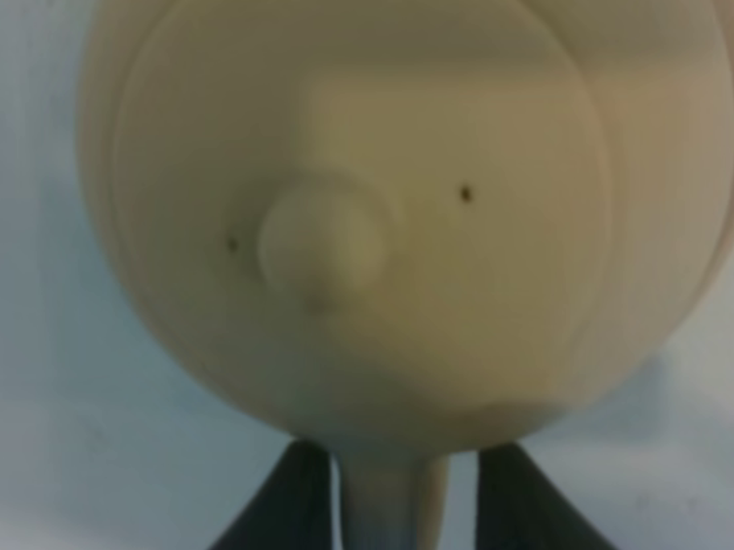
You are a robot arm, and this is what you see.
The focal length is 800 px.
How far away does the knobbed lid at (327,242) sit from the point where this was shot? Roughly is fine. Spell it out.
ninety-one millimetres
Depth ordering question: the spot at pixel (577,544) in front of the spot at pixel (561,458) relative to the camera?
yes
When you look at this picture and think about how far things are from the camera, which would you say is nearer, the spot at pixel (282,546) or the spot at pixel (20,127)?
the spot at pixel (282,546)
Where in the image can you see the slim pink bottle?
no slim pink bottle visible
